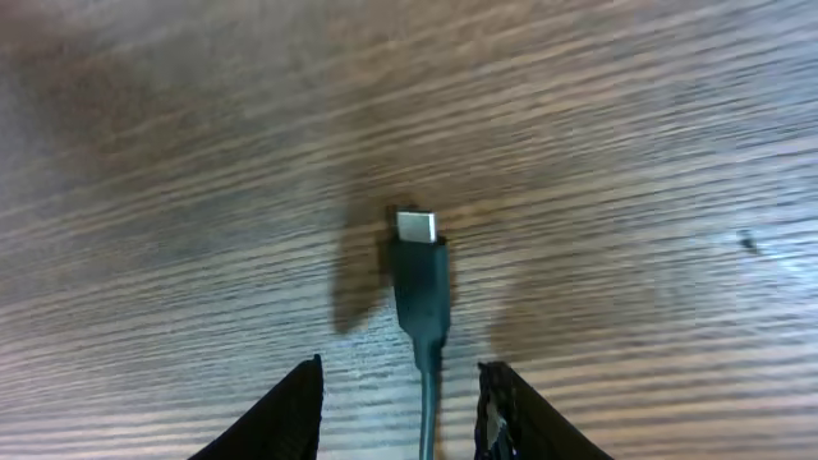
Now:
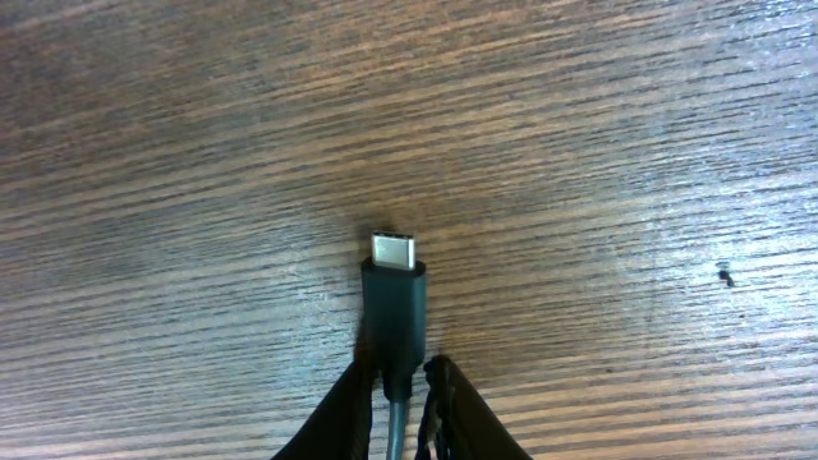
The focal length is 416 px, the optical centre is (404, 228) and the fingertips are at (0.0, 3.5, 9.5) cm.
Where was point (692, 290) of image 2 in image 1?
[715, 260]
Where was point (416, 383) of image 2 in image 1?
[446, 357]
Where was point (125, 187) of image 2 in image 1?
[195, 178]
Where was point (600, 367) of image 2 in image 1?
[629, 341]
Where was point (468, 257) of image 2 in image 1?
[490, 232]
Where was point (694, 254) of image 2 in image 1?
[714, 223]
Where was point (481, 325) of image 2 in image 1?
[507, 298]
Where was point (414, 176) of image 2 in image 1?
[438, 158]
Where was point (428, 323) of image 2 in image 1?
[455, 297]
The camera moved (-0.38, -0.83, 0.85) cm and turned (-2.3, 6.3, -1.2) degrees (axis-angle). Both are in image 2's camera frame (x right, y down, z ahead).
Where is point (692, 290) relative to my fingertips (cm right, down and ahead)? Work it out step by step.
Match in image 1: (715, 260)
Lens distortion: small
With the camera's turn undone = (715, 260) rotated by (2.3, -6.3, 1.2) degrees = (648, 247)
Parallax in x = 648 - 692 = -44 px
Pixels from centre = 648 - 404 = 244 px
Depth = (focal length · move right - pixels from centre · move ahead) / parallax = (416 · (-0.38) - 244 · 0.85) / (-44) = (-158.08 - 207.4) / (-44) = -365.48 / (-44) = 8.3 cm
Right of the camera = (x - centre x) · depth / focal length = (692 - 404) · 8.3 / 416 = 5.7 cm
Down from the camera = (y - centre y) · depth / focal length = (290 - 228) · 8.3 / 416 = 1.2 cm
Offset = (right, down, depth) - fingertips = (5.7, 1.2, 8.3) - (0.0, 3.5, 9.5) = (5.7, -2.3, -1.2) cm
Is that point where the fingertips would close? no
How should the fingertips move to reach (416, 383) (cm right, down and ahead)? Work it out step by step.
Match in image 1: (446, 357)
Lens distortion: small
With the camera's turn undone = (446, 357) rotated by (2.3, -6.3, 1.2) degrees = (397, 339)
Parallax in y = 339 - 383 = -44 px
Pixels from centre = 339 - 228 = 111 px
Depth = (focal length · move down - pixels from centre · move ahead) / parallax = (416 · (-0.83) - 111 · 0.85) / (-44) = (-345.28 - 94.35) / (-44) = -439.63 / (-44) = 10.0 cm
Right of the camera = (x - centre x) · depth / focal length = (416 - 404) · 10.0 / 416 = 0.3 cm
Down from the camera = (y - centre y) · depth / focal length = (383 - 228) · 10.0 / 416 = 3.7 cm
Offset = (right, down, depth) - fingertips = (0.3, 3.7, 10.0) - (0.0, 3.5, 9.5) = (0.3, 0.2, 0.5) cm
Is that point where the fingertips would close? yes
